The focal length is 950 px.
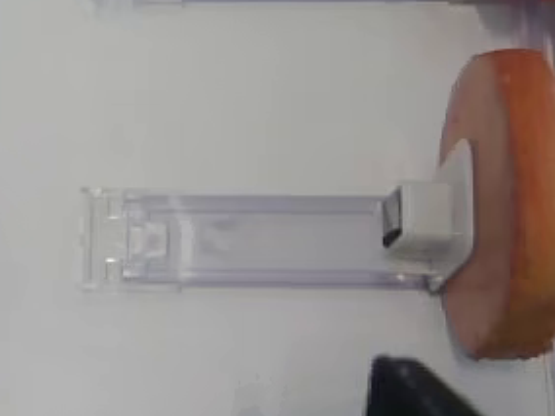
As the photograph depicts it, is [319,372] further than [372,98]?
No

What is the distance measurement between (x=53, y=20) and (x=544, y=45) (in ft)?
0.623

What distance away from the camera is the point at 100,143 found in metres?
0.358

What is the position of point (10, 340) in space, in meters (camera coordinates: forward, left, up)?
(0.336, 0.095, -0.048)

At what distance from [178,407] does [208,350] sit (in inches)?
0.87

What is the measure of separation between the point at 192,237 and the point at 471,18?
5.48 inches

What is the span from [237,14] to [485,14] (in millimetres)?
96

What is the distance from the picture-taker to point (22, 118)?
1.178 ft

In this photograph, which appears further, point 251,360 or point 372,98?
point 372,98

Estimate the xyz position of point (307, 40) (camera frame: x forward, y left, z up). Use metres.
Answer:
(0.375, -0.012, 0.066)

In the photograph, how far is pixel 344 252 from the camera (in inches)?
13.86

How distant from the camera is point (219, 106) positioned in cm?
36.5

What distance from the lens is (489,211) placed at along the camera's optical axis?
28.2 cm

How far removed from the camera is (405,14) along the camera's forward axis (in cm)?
38.0

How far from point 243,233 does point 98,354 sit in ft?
0.224

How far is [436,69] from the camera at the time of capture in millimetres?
375

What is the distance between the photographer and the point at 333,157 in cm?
36.2

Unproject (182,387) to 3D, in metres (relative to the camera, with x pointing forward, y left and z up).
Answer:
(0.336, 0.033, -0.063)

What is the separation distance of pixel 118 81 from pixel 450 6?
0.133m

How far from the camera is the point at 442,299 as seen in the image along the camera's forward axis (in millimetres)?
332
